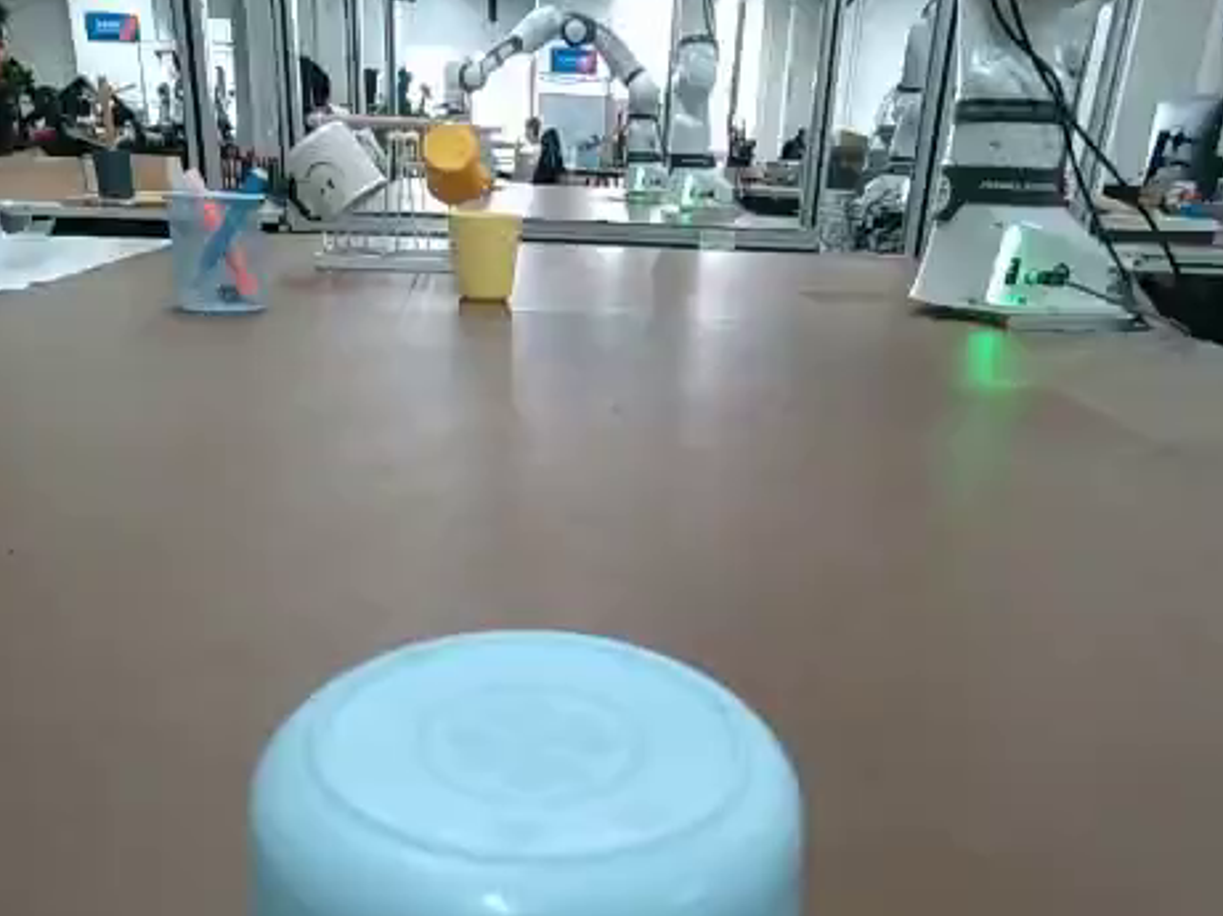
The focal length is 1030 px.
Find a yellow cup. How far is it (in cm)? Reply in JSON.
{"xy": [484, 234], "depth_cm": 102.1}
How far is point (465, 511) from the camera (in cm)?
43.9
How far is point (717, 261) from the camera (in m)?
1.51
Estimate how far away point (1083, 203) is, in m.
1.06
